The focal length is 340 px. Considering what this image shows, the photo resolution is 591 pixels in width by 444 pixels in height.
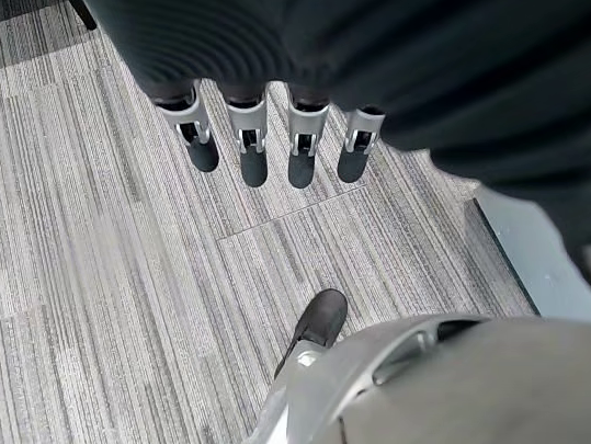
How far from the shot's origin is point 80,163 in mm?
620

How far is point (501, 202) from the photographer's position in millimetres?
523

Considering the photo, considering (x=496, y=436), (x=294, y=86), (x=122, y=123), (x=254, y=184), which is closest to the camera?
(x=496, y=436)

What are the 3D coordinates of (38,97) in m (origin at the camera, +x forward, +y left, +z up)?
(0.669, 0.490, 0.239)

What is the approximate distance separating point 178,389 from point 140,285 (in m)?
0.17

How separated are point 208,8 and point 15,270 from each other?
65.9 centimetres

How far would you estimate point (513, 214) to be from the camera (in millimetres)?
507

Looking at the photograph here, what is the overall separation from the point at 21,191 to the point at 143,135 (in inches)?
8.85

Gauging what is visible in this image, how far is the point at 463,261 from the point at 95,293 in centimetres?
59.6

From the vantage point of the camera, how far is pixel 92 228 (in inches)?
22.72

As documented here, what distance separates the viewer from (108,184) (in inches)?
23.88

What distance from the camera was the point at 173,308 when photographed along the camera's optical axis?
0.53 meters

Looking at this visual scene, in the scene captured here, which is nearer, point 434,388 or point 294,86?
point 434,388

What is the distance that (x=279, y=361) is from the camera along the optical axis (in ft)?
1.69

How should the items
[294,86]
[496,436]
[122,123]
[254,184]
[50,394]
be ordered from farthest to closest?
[122,123], [50,394], [254,184], [294,86], [496,436]

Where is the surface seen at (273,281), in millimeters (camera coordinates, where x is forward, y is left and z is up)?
(554, 35, -97)

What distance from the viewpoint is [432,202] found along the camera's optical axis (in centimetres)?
60.4

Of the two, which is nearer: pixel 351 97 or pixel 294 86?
pixel 351 97

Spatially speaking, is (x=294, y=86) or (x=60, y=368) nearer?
(x=294, y=86)

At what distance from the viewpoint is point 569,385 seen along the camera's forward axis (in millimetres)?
63

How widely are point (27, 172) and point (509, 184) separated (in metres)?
0.75

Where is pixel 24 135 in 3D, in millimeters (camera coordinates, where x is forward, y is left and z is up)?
(638, 496, 158)

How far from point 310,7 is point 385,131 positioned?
0.106 feet
